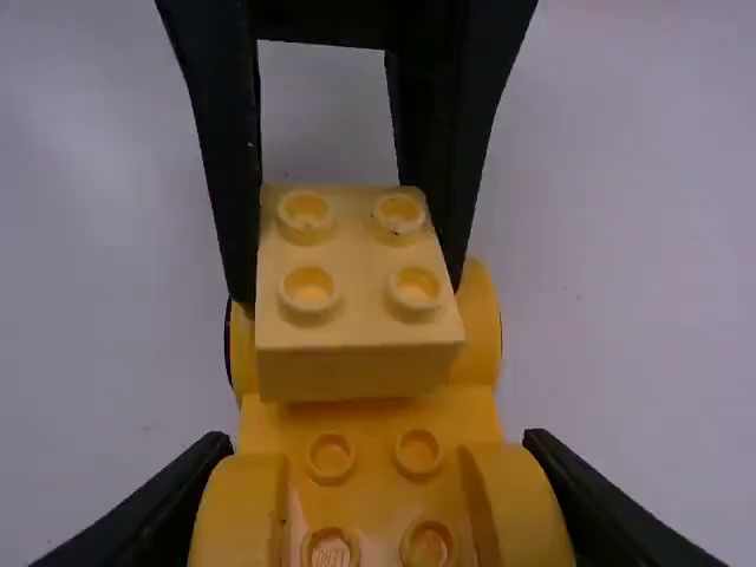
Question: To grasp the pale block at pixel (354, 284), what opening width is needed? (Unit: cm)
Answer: Around 3.3 centimeters, I'd say.

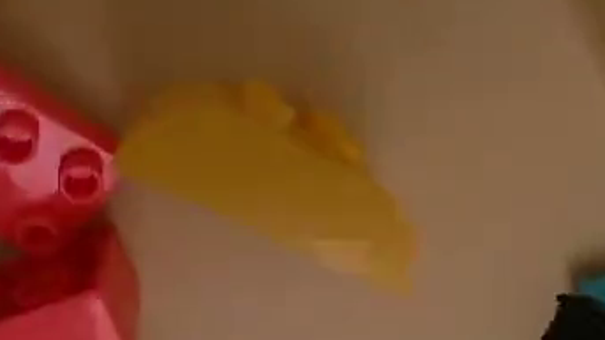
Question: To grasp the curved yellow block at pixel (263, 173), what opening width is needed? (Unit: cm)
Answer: Around 2.9 centimeters, I'd say.

